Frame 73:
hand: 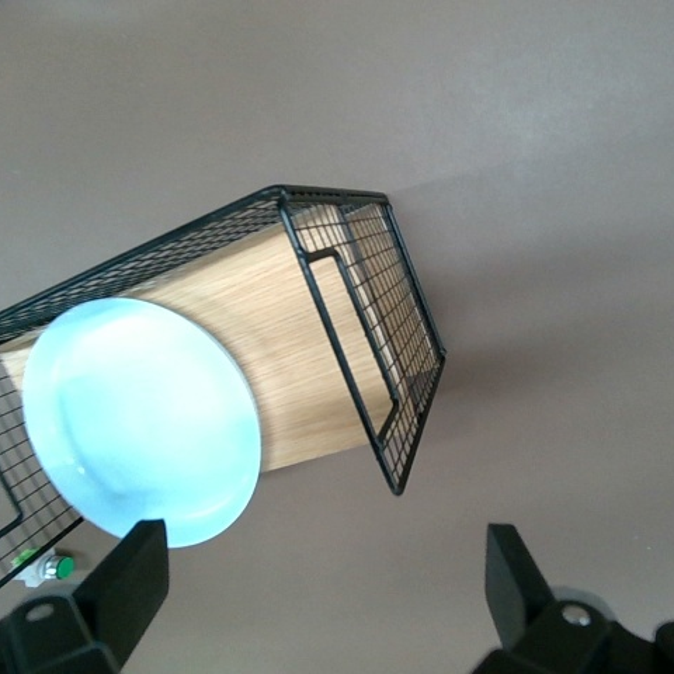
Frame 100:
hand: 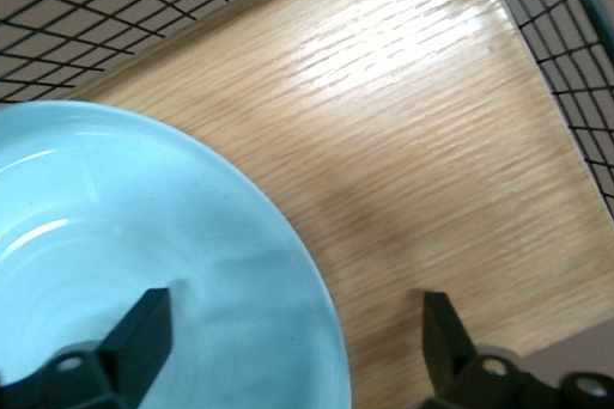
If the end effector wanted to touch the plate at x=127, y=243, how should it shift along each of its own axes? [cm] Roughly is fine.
6 centimeters left, 2 centimeters up and 0 centimeters back
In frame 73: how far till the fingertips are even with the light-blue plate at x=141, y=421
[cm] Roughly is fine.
23 centimeters
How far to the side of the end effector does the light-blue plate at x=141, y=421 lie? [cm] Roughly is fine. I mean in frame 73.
15 centimeters left
